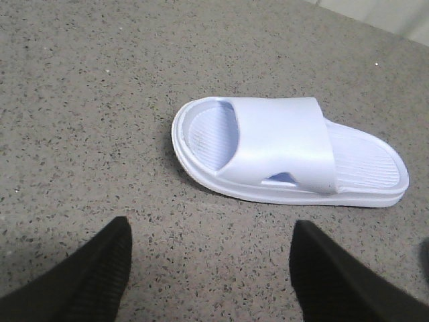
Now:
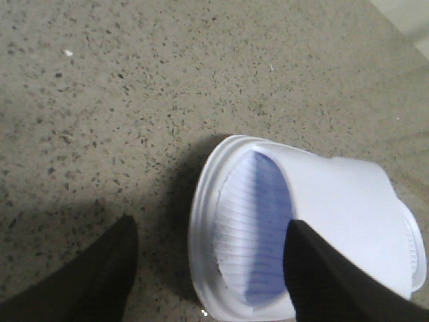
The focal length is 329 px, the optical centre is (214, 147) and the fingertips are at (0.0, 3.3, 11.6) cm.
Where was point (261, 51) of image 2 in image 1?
[234, 58]
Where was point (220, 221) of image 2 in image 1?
[192, 132]
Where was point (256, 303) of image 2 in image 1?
[219, 169]
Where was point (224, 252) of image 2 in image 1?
[198, 148]
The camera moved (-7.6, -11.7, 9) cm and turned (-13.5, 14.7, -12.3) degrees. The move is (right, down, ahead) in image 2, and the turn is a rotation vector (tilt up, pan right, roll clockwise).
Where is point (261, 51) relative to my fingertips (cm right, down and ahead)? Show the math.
Match in image 1: (234, 58)
Lens distortion: small
Without the rotation = (234, 58) rotated by (13.5, -14.7, 12.3) degrees = (177, -36)
Parallax in y = -36 - 51 = -87 px
Pixels from centre = -36 - 147 = -183 px
Depth = (focal length × move down - pixels from centre × move ahead) / parallax = (329 × (-11.7) - (-183) × 9) / (-87) = (-3849.3 - (-1647)) / (-87) = -2202.3 / (-87) = 25.3 cm
Right of the camera = (x - centre x) × depth / focal length = (261 - 214) × 25.3 / 329 = 3.6 cm
Down from the camera = (y - centre y) × depth / focal length = (51 - 147) × 25.3 / 329 = -7.4 cm
Offset = (right, down, depth) - fingertips = (3.6, -7.4, 25.3) - (0.0, 3.3, 11.6) = (3.6, -10.7, 13.7) cm
Between the fingers? no
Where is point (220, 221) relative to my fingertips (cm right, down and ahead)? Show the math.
Match in image 1: (192, 132)
Lens distortion: small
Without the rotation = (192, 132) rotated by (13.5, -14.7, 12.3) degrees = (114, 35)
Parallax in y = 35 - 221 = -186 px
Pixels from centre = 35 - 147 = -112 px
Depth = (focal length × move down - pixels from centre × move ahead) / parallax = (329 × (-11.7) - (-112) × 9) / (-186) = (-3849.3 - (-1008)) / (-186) = -2841.3 / (-186) = 15.3 cm
Right of the camera = (x - centre x) × depth / focal length = (220 - 214) × 15.3 / 329 = 0.3 cm
Down from the camera = (y - centre y) × depth / focal length = (221 - 147) × 15.3 / 329 = 3.4 cm
Offset = (right, down, depth) - fingertips = (0.3, 3.4, 15.3) - (0.0, 3.3, 11.6) = (0.3, 0.1, 3.7) cm
Between the fingers? no
